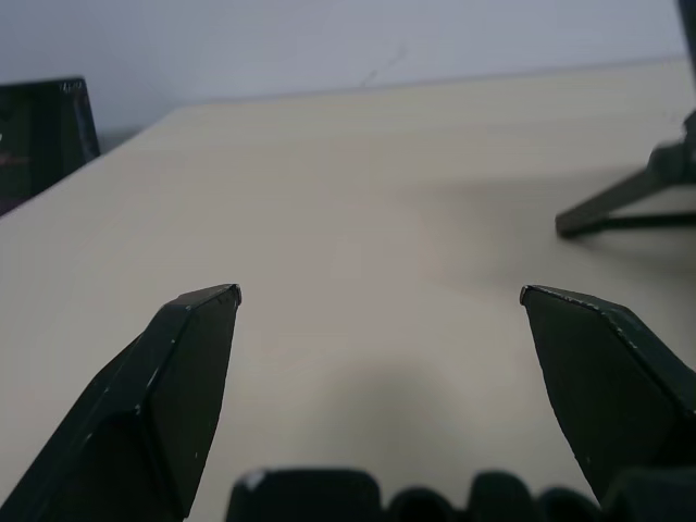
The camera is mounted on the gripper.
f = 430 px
the surface at (654, 406) observed depth = 6.2 centimetres
deeper object, the surface at (556, 369) vs the surface at (670, 364) = The surface at (556, 369)
distance between the surface at (628, 377) and the surface at (376, 494) = 4.4 centimetres
the surface at (376, 494) z distance from camera = 5.3 centimetres
the surface at (628, 377) camera range = 6.7 centimetres
distant one of the surface at (313, 473), the surface at (669, 164) = The surface at (669, 164)
d(the surface at (556, 369), the surface at (670, 364)) = 2.6 centimetres
